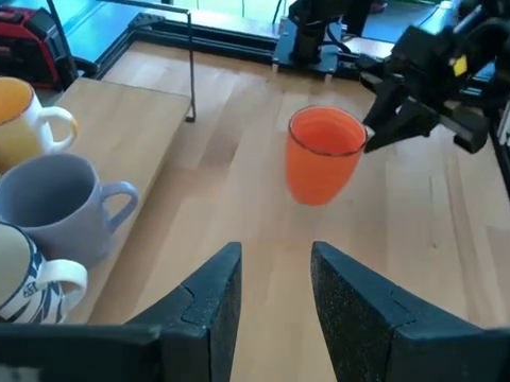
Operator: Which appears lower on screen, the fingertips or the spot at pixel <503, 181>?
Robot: In the shot, the fingertips appear lower than the spot at pixel <503, 181>.
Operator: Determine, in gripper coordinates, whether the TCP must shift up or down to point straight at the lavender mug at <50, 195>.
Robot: Move the gripper down.
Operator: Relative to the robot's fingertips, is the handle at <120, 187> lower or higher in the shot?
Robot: In the shot, the handle at <120, 187> appears higher than the robot's fingertips.
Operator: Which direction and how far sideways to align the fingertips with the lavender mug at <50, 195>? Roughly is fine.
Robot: Looks like 20 centimeters to the left.
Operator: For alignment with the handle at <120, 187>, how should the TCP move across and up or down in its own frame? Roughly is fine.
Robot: Shift 13 centimeters to the left and 5 centimeters down.
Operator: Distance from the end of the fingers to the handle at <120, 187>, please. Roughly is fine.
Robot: approx 26 centimeters
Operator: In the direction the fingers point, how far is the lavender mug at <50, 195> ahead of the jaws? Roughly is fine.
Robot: The lavender mug at <50, 195> is 22 centimeters ahead.
